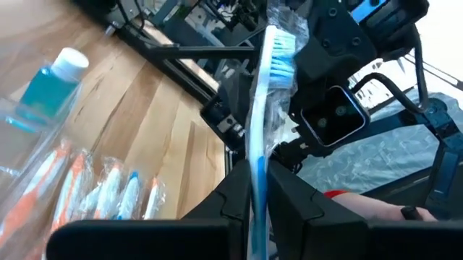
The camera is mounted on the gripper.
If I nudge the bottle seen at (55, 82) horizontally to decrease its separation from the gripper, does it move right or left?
right
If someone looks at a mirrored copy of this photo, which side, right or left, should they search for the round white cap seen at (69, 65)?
right
